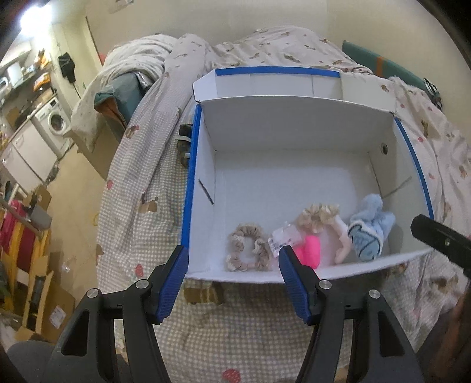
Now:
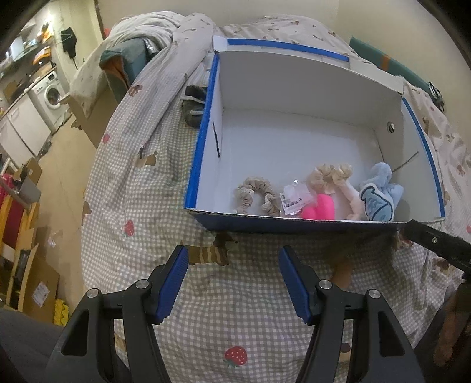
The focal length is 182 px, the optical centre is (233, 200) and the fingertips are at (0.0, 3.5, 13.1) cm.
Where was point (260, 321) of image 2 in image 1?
[251, 350]
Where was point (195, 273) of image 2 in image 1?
[196, 310]
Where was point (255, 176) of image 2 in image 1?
[246, 222]
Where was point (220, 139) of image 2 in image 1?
[212, 186]
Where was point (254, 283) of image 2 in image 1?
[247, 317]
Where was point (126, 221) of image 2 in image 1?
[135, 264]
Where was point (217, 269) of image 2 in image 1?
[215, 307]
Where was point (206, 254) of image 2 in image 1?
[206, 294]
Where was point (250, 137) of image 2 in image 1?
[241, 180]
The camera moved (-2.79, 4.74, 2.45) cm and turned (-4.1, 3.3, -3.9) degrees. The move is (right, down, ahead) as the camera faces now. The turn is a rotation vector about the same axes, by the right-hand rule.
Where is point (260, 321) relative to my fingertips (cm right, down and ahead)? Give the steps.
In image 1: (251, 350)
Lens distortion: too large to triangulate
Depth ≈ 15.4 cm
Right of the camera ≈ 2.7 cm
Down from the camera ≈ 12.3 cm
Offset = (right, down, depth) - fingertips = (2.7, 12.3, 15.4) - (0.0, 3.5, 13.1) = (2.7, 8.8, 2.3) cm
Is that point where the fingertips would close? no
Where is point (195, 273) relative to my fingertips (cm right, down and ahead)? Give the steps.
In image 1: (196, 310)
Lens distortion: too large to triangulate
Depth ≈ 19.3 cm
Right of the camera ≈ -4.4 cm
Down from the camera ≈ 8.3 cm
Offset = (right, down, depth) - fingertips = (-4.4, 8.3, 19.3) - (0.0, 3.5, 13.1) = (-4.4, 4.8, 6.2) cm
Is that point where the fingertips would close? no
